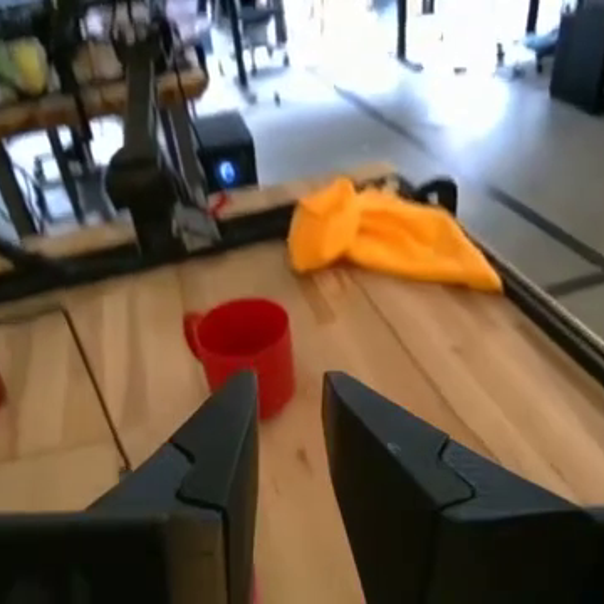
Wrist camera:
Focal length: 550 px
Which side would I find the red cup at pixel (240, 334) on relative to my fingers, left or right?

left

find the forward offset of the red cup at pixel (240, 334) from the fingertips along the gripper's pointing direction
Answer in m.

0.397 m

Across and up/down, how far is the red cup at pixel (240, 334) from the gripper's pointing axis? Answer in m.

left by 0.022 m; down by 0.165 m

